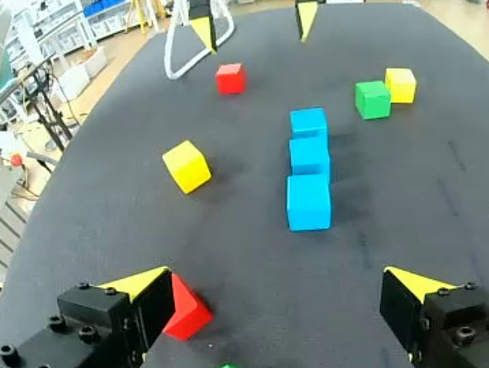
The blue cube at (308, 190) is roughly 3cm across.
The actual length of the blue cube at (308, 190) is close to 4cm.
